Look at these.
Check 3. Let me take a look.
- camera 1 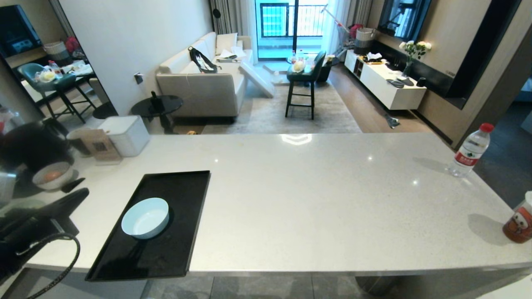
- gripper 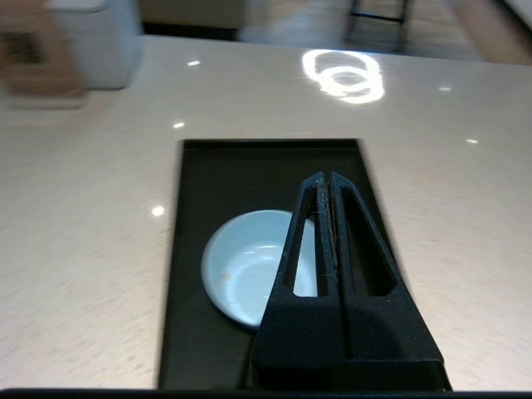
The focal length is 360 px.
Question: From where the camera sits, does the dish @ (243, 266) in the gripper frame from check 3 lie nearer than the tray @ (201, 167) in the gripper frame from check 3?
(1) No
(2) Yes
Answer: (2) Yes

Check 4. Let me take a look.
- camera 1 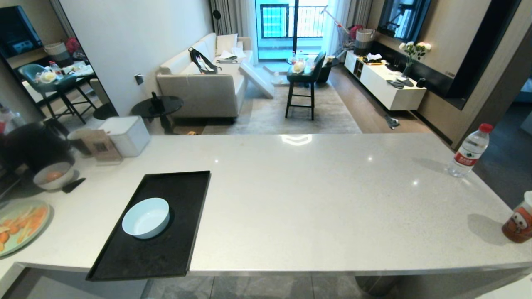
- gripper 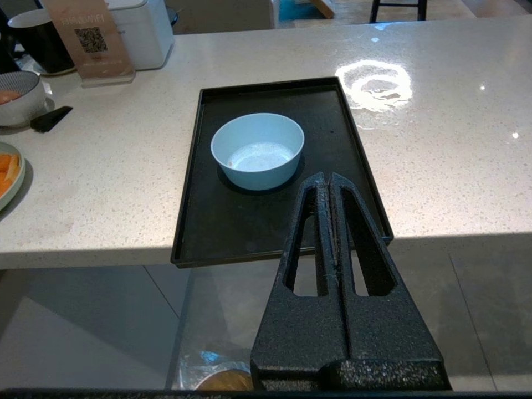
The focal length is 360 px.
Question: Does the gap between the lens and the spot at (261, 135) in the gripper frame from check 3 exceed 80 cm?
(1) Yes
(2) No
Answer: (2) No

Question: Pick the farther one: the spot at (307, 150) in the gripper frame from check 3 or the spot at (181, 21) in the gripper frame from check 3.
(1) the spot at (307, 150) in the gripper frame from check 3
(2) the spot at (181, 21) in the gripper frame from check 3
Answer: (2) the spot at (181, 21) in the gripper frame from check 3

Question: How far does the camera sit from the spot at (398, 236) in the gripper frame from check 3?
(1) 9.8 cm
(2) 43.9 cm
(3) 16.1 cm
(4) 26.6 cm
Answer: (2) 43.9 cm

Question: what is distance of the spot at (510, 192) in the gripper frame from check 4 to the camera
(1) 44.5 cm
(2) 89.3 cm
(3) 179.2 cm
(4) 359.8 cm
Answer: (1) 44.5 cm

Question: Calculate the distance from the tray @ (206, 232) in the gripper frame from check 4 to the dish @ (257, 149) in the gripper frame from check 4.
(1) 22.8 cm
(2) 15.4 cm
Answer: (2) 15.4 cm

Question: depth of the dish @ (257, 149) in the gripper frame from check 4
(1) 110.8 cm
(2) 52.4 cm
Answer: (2) 52.4 cm

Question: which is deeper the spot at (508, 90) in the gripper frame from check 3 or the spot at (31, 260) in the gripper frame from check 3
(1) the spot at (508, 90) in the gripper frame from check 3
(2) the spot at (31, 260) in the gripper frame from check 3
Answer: (1) the spot at (508, 90) in the gripper frame from check 3

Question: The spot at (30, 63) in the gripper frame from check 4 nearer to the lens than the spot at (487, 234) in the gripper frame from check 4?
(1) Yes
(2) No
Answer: (2) No

